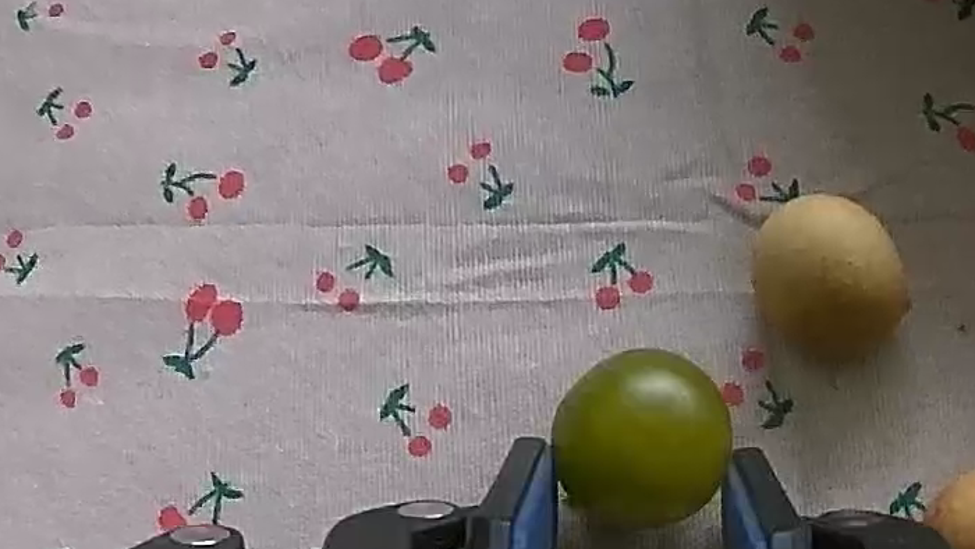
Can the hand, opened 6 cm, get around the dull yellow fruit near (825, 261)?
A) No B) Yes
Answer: B)
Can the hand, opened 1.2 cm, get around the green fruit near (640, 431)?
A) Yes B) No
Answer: B)
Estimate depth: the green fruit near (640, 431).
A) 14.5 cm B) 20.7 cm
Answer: A)
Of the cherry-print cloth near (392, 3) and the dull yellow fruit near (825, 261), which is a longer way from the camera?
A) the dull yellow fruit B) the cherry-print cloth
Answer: B)
